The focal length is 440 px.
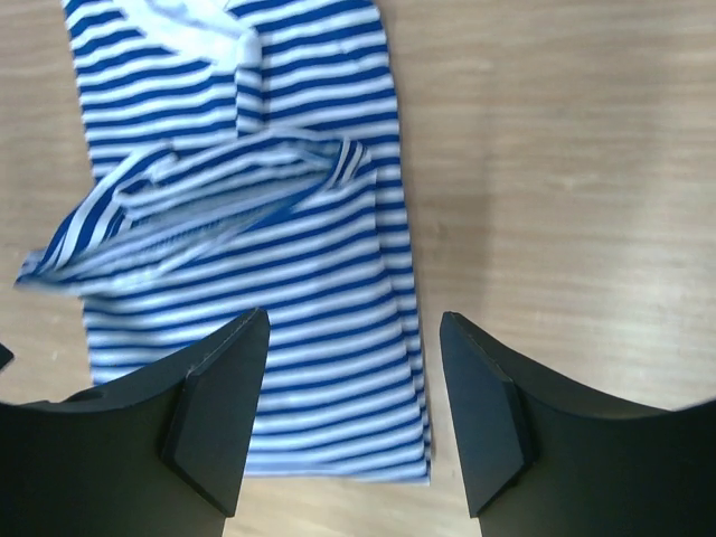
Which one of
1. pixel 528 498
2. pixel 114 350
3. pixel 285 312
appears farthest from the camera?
pixel 114 350

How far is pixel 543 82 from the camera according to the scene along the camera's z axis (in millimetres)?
171

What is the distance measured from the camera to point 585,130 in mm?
170

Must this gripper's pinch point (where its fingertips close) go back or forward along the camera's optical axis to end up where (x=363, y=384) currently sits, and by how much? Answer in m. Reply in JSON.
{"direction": "forward", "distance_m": 0.049}

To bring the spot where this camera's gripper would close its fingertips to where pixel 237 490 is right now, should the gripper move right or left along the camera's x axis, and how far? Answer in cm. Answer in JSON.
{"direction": "left", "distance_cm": 3.0}

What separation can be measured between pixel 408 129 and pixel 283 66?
6.3cm

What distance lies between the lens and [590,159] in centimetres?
17.1

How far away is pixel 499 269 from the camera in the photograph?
0.623 ft

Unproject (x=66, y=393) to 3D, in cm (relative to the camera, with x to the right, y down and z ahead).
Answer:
(-19.8, 8.5, 29.3)

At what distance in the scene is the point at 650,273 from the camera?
0.172 meters

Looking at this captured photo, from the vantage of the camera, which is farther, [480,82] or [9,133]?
[9,133]

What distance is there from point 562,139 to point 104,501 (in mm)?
182

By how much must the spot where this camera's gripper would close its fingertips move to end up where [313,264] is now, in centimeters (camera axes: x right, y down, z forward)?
(-1.7, -1.9, 4.4)

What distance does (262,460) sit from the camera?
0.218 metres

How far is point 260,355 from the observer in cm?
14.0

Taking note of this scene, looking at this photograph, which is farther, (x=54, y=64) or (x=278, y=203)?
(x=54, y=64)

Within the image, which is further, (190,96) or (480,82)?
(190,96)

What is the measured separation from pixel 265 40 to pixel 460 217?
118 mm

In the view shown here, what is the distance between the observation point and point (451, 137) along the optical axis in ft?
0.611

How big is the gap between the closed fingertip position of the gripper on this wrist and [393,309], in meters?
0.046

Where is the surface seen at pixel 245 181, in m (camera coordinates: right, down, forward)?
(-0.050, -0.038, 0.192)

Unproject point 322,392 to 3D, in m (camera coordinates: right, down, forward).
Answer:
(-0.017, 0.057, 0.201)

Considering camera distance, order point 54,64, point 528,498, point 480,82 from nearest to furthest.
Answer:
point 528,498 → point 480,82 → point 54,64

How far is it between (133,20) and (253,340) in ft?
0.597

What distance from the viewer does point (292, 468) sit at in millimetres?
217

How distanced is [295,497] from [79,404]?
214mm
